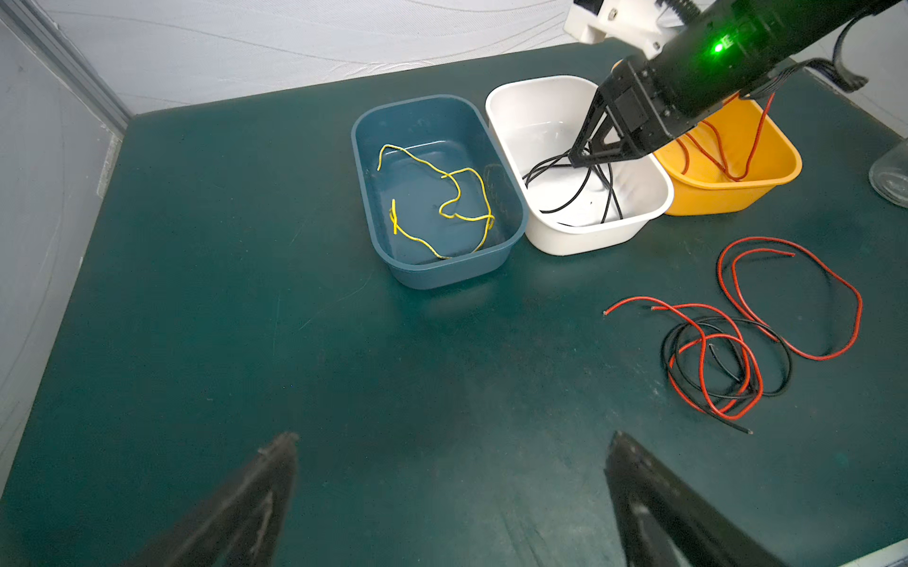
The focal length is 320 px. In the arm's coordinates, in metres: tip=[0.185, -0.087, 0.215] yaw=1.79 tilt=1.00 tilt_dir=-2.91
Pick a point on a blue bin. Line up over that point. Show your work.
Blue bin: at (442, 274)
Where the gripper would land: (449, 470)
Gap right in the picture ≈ -0.006 m
Gap up in the picture ≈ 0.159 m
Picture right, in the arm's axes = (cos(yaw), sin(yaw)) = (cos(1.79), sin(1.79)) = (-0.217, 0.976)
Picture up, in the arm's axes = (-sin(yaw), cos(yaw)) = (-0.976, -0.217)
Move = gap right × picture right + gap up × picture up = -0.006 × (-0.217, 0.976) + 0.159 × (-0.976, -0.217) = (-0.154, -0.040) m
New position = tip + move = (0.185, -0.087) + (-0.154, -0.040) = (0.031, -0.127) m
Distance to move = √((-0.154)² + (-0.040)²) = 0.159 m
Lined up to begin with (within 0.02 m)? 0.159 ≥ 0.02, so no
